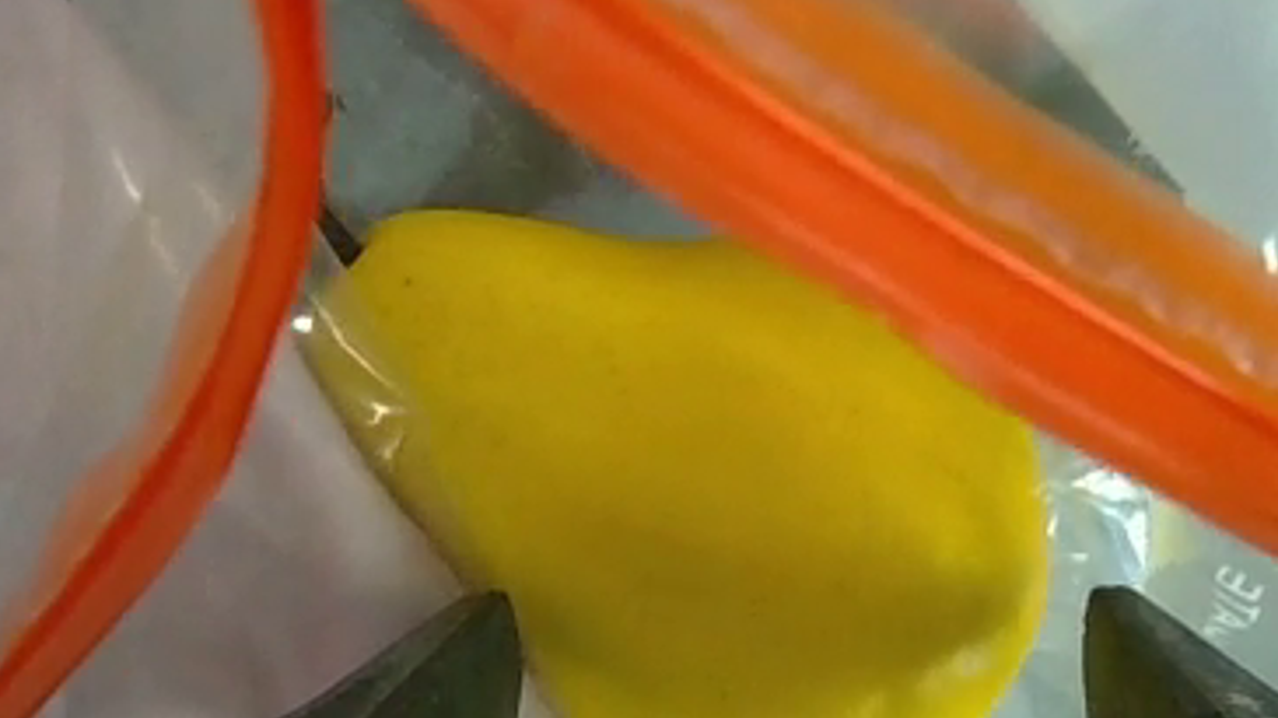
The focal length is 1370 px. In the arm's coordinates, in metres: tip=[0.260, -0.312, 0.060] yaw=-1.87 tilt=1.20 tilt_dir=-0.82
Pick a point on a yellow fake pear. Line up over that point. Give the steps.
Yellow fake pear: at (761, 534)
Spot straight below the gripper: (794, 618)
Offset right in the picture: about -0.002 m
Offset up in the picture: about 0.010 m
Picture right, in the arm's axes = (cos(yaw), sin(yaw)) = (cos(-1.87), sin(-1.87)) = (-0.295, -0.956)
Picture up, in the arm's axes = (-sin(yaw), cos(yaw)) = (0.956, -0.295)
Move = offset right * picture right + offset up * picture up = -0.002 * (-0.295, -0.956) + 0.010 * (0.956, -0.295) = (0.010, -0.001) m
Goal = tip + move = (0.260, -0.312) + (0.010, -0.001) = (0.270, -0.313) m
Length of the move = sqrt(0.010^2 + (-0.001)^2) = 0.010 m
Lined up to begin with (within 0.02 m)? 0.010 < 0.02, so yes
